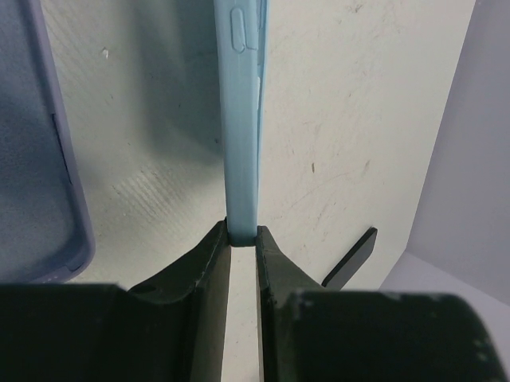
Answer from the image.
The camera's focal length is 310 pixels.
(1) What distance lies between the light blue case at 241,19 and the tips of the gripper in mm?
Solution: 89 mm
